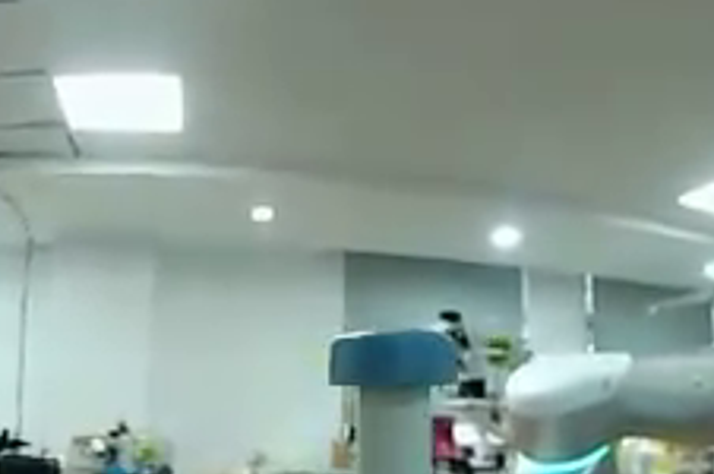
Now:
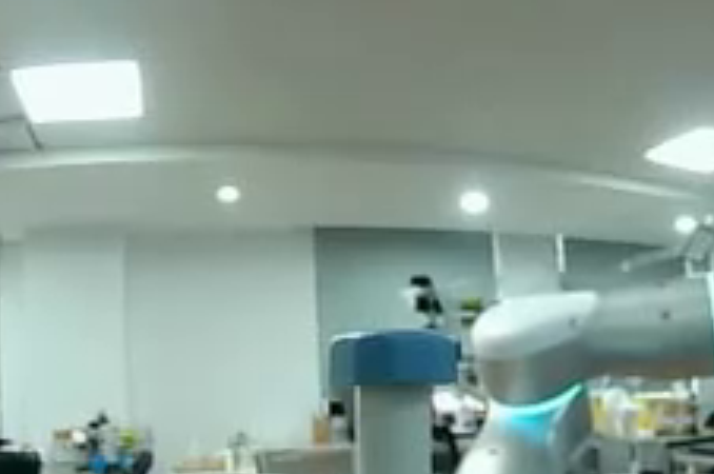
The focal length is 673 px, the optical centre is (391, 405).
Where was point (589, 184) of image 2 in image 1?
[620, 226]
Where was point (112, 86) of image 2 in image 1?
[152, 99]
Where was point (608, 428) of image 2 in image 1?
[626, 471]
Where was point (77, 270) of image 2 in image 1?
[106, 278]
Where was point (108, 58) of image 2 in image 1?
[150, 71]
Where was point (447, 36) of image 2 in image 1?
[488, 71]
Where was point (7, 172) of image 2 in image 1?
[43, 175]
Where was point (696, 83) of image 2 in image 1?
out of view
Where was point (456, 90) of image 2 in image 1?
[495, 125]
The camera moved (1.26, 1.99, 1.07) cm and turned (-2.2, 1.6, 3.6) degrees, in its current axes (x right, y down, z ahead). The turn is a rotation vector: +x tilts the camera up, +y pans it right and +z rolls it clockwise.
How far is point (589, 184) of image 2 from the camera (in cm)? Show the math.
Match in image 1: (620, 226)
Lens distortion: too large to triangulate
Depth by eye ~ 458.4 cm
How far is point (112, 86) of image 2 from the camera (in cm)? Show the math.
Match in image 1: (152, 99)
Lens distortion: too large to triangulate
Depth by eye ~ 258.9 cm
